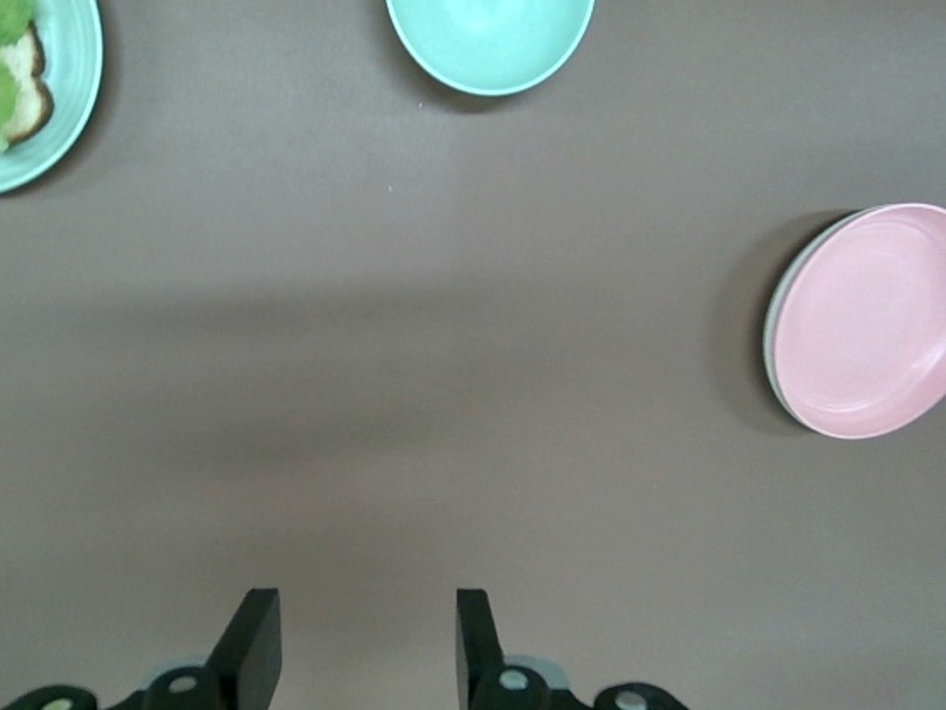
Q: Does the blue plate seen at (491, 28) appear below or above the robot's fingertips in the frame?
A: above
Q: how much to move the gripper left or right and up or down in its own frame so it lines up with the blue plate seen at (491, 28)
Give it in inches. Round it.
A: right by 3 in, then up by 11 in
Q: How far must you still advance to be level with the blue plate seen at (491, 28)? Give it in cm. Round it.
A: 30 cm
